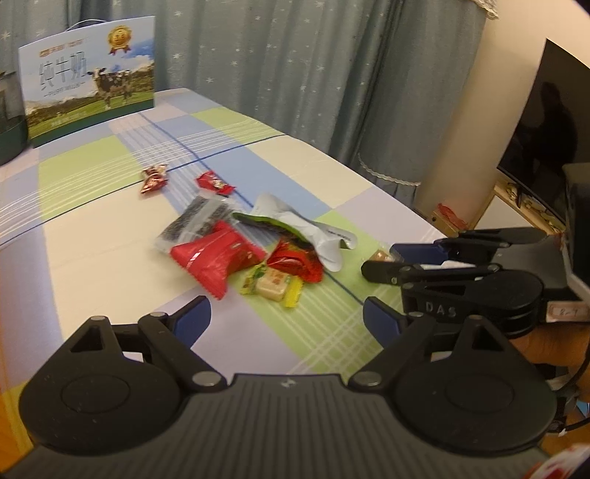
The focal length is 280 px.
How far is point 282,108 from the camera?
3.509ft

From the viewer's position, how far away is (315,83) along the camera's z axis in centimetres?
100.4

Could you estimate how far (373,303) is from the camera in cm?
12.6

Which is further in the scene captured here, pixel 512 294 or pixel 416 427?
pixel 512 294

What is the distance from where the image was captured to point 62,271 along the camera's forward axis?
185 mm

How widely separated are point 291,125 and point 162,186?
949mm

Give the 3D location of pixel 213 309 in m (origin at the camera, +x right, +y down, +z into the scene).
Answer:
(-0.056, 0.057, 0.195)

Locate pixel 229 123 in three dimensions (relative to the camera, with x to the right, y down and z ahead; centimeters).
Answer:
(-10.1, -19.1, 44.7)

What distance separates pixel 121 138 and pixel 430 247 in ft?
1.490

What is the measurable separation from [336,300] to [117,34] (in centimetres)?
55.5

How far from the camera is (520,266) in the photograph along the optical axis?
0.128 meters

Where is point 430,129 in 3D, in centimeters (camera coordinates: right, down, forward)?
(64.1, -47.1, 106.2)

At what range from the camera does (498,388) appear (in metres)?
0.045

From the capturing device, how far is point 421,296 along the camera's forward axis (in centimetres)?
14.5

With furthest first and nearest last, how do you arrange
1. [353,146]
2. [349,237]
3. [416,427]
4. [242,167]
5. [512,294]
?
[353,146] > [242,167] > [349,237] > [512,294] > [416,427]

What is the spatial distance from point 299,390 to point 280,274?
0.525 feet

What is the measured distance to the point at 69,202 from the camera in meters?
0.248

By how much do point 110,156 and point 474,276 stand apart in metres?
0.438

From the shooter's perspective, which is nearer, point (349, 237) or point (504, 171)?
point (349, 237)

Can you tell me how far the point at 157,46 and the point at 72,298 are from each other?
69.2cm

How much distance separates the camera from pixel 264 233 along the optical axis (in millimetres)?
259

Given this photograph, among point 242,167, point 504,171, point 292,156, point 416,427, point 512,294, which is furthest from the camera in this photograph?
point 504,171

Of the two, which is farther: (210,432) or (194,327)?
(194,327)
